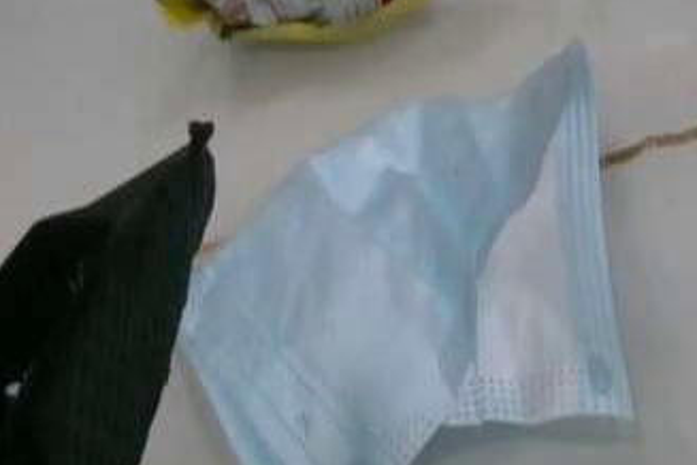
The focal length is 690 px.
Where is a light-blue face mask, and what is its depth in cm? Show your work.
Pixel: (414, 286)
Edge pixels: (214, 405), (602, 222)
Apparent size = sqrt((602 - 214)^2 + (405 - 222)^2) = 429 px
Actual size: about 11.5 cm
Depth = focal length * actual size / apparent size = 690 * 11.5 / 429 = 18.5 cm
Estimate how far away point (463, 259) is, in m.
0.200
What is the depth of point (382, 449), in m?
0.167
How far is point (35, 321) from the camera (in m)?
0.077
